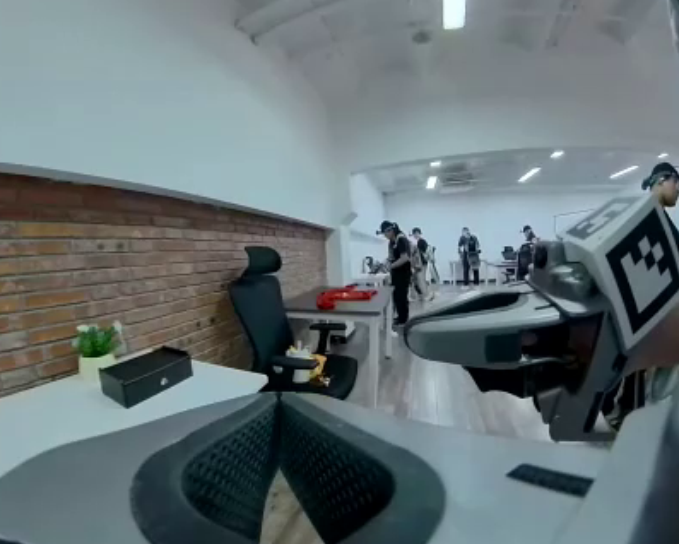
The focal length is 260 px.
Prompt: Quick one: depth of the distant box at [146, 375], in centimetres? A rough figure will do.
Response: Approx. 54 centimetres.

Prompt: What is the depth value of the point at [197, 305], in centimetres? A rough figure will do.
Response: Approx. 122 centimetres.

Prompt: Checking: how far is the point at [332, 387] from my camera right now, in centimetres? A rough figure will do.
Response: Approx. 131 centimetres.

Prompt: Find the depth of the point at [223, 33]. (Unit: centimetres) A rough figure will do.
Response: Approx. 119 centimetres.

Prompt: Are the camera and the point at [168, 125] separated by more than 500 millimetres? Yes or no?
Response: Yes.

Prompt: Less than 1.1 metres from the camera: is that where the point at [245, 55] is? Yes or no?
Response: No.

